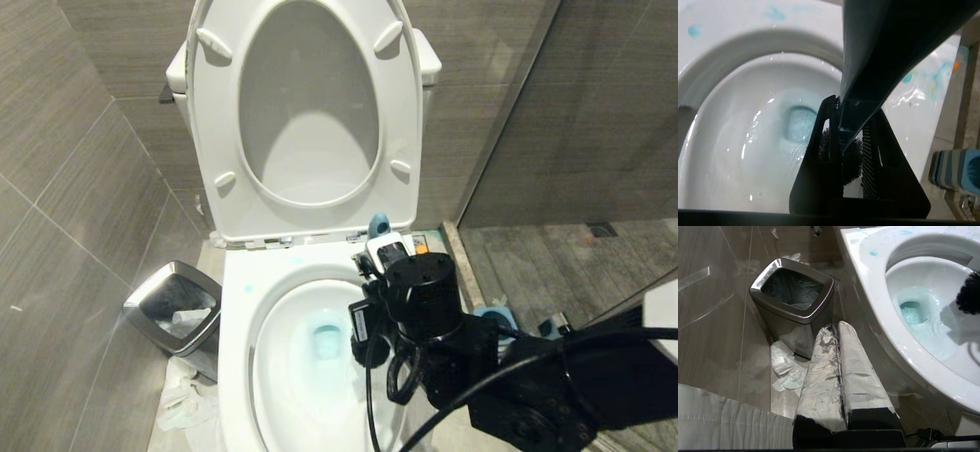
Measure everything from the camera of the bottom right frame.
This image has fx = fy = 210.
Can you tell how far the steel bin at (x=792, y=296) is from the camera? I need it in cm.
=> 73.9 cm
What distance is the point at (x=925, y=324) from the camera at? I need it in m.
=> 0.619 m
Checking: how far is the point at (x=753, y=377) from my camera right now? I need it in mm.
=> 568 mm
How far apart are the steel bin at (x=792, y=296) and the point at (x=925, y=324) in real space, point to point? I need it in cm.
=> 44.7 cm
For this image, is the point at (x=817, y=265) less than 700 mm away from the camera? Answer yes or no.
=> no
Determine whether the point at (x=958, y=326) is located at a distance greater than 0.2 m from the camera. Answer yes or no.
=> yes
